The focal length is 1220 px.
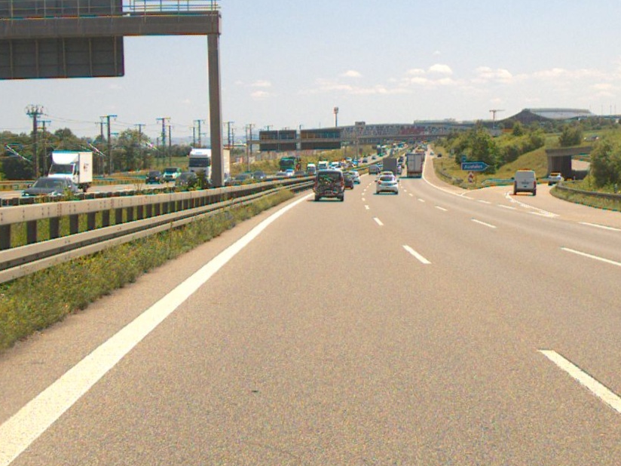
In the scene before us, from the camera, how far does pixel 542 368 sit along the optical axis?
10.2m

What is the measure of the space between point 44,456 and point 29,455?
0.39 ft

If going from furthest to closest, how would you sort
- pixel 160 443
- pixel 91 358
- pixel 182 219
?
pixel 182 219 > pixel 91 358 > pixel 160 443

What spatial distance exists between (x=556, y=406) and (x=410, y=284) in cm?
998

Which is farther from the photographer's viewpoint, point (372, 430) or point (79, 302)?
point (79, 302)

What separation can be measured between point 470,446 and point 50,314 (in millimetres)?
6198

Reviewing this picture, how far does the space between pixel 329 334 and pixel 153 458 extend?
5.64 meters

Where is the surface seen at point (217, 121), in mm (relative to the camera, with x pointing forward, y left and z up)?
(53727, 4109, 4685)

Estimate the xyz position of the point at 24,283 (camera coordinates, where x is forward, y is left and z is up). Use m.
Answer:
(13.51, 3.14, -0.52)

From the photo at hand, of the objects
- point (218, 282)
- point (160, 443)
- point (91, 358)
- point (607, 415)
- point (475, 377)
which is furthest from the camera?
point (218, 282)

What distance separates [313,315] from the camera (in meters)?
14.1

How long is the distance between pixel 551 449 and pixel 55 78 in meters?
50.6

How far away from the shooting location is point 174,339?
11.8m

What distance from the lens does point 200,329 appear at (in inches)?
496

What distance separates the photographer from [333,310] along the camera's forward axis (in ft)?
47.8

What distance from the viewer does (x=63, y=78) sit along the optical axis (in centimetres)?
5531

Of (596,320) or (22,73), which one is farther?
(22,73)

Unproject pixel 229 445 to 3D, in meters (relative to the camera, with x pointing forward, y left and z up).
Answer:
(7.21, 0.48, -1.18)

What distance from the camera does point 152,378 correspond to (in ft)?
31.2

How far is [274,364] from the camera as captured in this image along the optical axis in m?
10.3

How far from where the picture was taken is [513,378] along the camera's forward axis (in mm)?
9663

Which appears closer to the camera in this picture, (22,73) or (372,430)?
(372,430)

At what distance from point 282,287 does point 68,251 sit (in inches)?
130
